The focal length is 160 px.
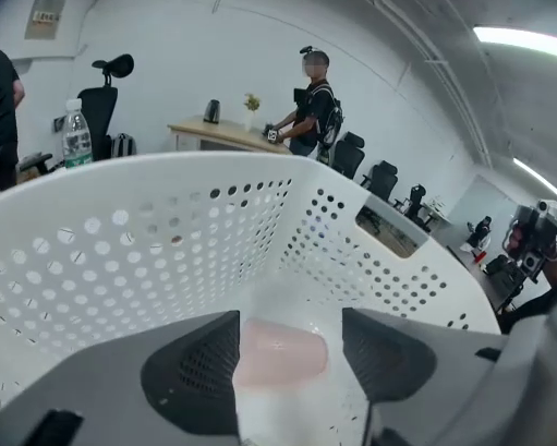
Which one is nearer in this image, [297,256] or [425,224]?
[297,256]

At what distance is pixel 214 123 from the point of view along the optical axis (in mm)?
1449

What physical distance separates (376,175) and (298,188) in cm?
289.3

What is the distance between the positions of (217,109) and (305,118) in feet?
2.780

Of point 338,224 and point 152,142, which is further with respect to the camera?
point 152,142

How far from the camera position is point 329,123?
1288mm

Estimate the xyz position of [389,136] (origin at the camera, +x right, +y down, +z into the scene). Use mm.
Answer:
(1828, -1472, 2246)

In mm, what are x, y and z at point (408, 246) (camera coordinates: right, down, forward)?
(2394, 423, 2511)

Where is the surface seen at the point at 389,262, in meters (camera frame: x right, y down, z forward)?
(0.130, 0.045, 0.165)

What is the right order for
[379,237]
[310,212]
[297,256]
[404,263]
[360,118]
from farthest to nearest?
[379,237], [360,118], [297,256], [310,212], [404,263]

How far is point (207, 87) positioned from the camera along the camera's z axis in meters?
1.576

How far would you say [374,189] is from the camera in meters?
2.459

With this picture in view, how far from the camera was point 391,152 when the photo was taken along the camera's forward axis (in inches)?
95.12

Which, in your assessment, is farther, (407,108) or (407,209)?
(407,209)

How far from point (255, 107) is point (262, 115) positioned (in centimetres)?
56.4

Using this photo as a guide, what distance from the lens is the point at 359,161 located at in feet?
7.391

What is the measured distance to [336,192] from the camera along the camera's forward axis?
0.620ft

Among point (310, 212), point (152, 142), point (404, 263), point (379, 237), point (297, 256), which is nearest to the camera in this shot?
point (404, 263)

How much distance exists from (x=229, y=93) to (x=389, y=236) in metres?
3.247

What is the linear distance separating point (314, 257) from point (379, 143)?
2.982m

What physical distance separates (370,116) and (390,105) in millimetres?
427

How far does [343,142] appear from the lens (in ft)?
6.987

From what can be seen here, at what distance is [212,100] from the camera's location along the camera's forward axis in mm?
1332
